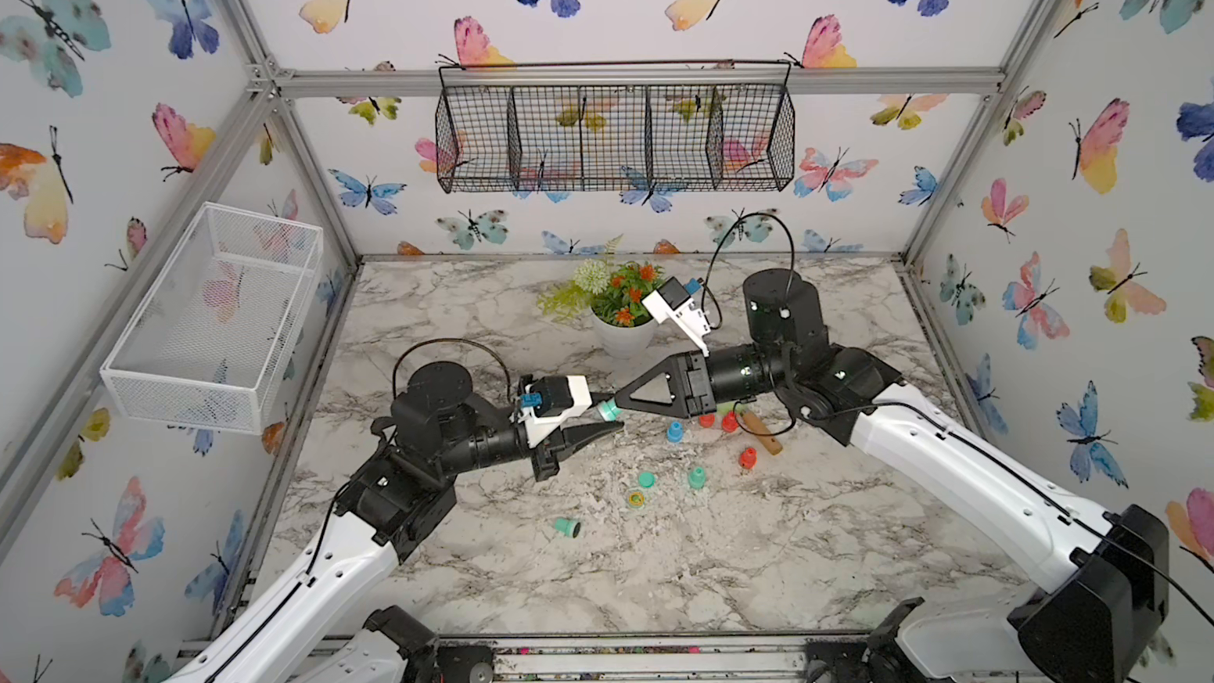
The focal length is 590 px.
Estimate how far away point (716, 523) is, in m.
0.89
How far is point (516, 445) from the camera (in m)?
0.58
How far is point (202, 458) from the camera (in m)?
0.84
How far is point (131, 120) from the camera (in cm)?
75.8
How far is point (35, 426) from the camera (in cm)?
54.5
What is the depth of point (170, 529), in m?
0.76
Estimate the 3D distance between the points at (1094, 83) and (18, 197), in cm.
143.2
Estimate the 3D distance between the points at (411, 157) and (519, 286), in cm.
31.5
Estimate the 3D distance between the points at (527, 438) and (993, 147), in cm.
96.0
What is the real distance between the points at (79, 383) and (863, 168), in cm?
119.3
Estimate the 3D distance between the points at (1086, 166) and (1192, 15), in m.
0.20
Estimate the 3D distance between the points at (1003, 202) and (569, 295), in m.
0.74
